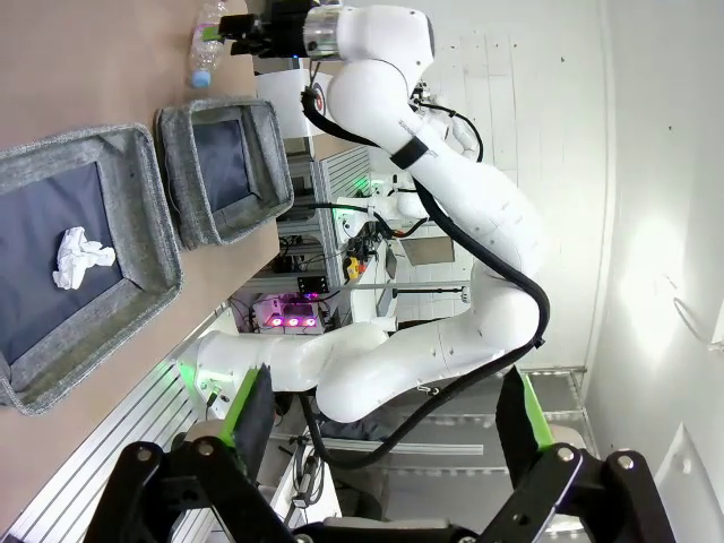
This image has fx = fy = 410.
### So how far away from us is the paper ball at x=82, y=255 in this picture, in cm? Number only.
36.6

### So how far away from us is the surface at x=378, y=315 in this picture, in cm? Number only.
243.4

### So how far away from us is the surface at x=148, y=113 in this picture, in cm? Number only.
50.3

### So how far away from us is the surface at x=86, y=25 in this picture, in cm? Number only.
35.5

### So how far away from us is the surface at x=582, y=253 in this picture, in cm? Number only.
311.4

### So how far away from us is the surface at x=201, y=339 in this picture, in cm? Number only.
85.7

